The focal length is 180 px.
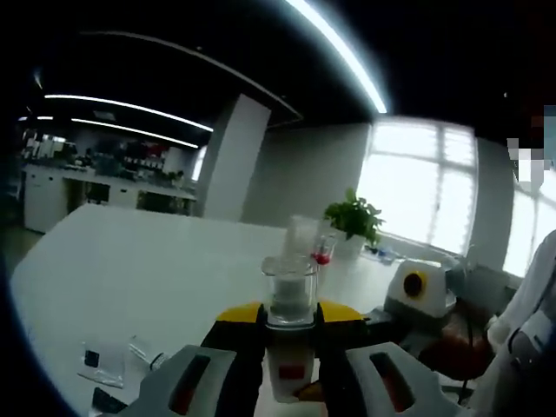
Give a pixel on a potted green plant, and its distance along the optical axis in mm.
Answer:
(354,221), 964 mm

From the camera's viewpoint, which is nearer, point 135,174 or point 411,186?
point 411,186

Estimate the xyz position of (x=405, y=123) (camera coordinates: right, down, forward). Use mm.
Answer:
(1748, -1404, 2024)

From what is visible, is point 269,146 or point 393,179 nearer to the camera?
point 393,179

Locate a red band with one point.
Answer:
(323, 259)

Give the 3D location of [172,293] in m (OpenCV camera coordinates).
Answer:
(-0.191, 0.124, 0.247)

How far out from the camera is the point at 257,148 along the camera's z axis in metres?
2.927

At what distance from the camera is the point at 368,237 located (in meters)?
0.993

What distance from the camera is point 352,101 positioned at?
2.256 metres

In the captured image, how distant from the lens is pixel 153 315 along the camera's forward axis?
0.177 meters

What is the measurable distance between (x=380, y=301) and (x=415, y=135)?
2584mm

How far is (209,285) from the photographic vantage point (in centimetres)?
32.1

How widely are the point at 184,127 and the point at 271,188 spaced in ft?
11.020

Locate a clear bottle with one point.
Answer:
(289,300)

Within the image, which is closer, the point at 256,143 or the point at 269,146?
the point at 256,143

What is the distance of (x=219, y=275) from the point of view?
375 millimetres

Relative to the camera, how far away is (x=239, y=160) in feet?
9.117

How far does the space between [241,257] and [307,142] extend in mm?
2973

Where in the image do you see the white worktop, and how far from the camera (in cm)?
(130, 261), 27.5 cm

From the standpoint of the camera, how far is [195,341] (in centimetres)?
16.8

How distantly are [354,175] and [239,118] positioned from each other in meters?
1.992
